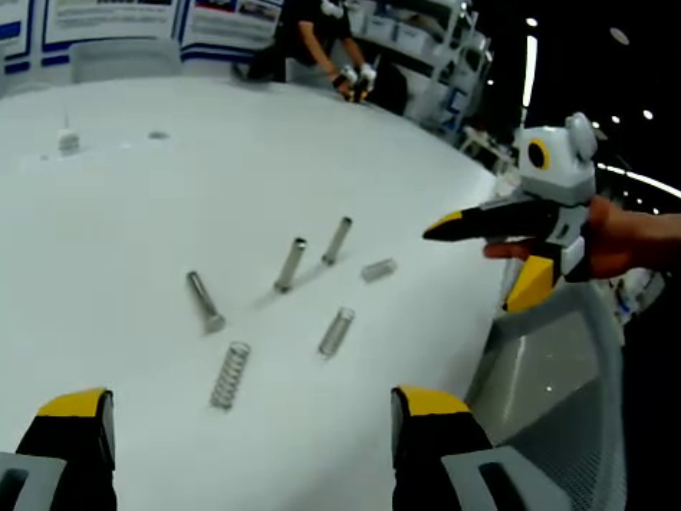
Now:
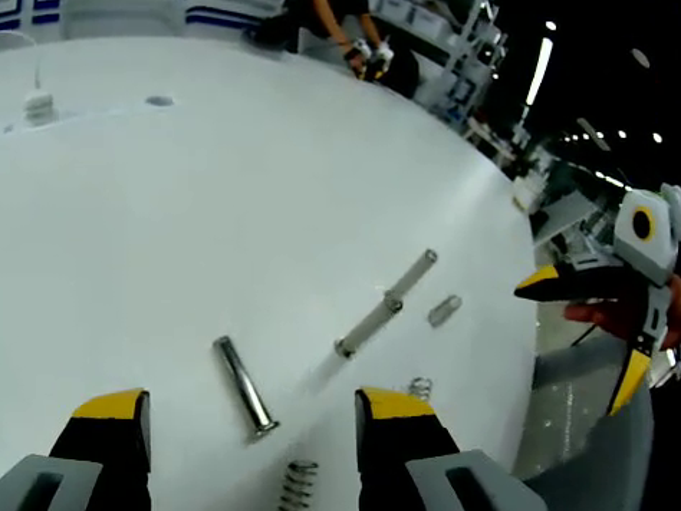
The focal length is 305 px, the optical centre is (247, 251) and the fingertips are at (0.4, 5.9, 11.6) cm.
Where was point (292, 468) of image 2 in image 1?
[232, 351]
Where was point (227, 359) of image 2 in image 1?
[195, 284]
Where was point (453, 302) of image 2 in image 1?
[389, 264]
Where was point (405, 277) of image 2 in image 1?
[335, 240]
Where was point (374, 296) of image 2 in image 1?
[313, 257]
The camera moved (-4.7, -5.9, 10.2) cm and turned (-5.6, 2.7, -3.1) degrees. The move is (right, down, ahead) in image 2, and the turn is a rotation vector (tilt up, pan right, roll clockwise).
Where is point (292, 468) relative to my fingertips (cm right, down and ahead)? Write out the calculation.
Match in image 1: (232, 351)
Lens distortion: too large to triangulate
Depth by eye ≈ 12.5 cm
Right of the camera ≈ 2.3 cm
Down from the camera ≈ 11.1 cm
From the fingertips = (right, down, depth) - fingertips = (2.3, 11.1, 12.5) - (0.4, 5.9, 11.6) = (1.9, 5.2, 0.9) cm
Is that point where the fingertips would close? no
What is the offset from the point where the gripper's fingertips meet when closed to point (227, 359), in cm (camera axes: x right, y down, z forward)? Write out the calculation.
Match in image 1: (195, 284)
Lens distortion: small
Corrected for the turn = (195, 284) rotated by (5.6, -2.7, 3.1) degrees = (179, 251)
Disparity in y = 251 - 359 = -108 px
Pixels from centre = 251 - 251 = 0 px
Depth = (focal length * move down - pixels from centre * move ahead) / disparity = (305 * (-5.9) - 0 * 10.2) / (-108) = (-1799.5 - 0) / (-108) = -1799.5 / (-108) = 16.7 cm
Right of the camera ≈ -1.1 cm
Down from the camera ≈ 6.2 cm
From the fingertips = (right, down, depth) - fingertips = (-1.1, 6.2, 16.7) - (0.4, 5.9, 11.6) = (-1.5, 0.3, 5.1) cm
Is that point where the fingertips would close? no
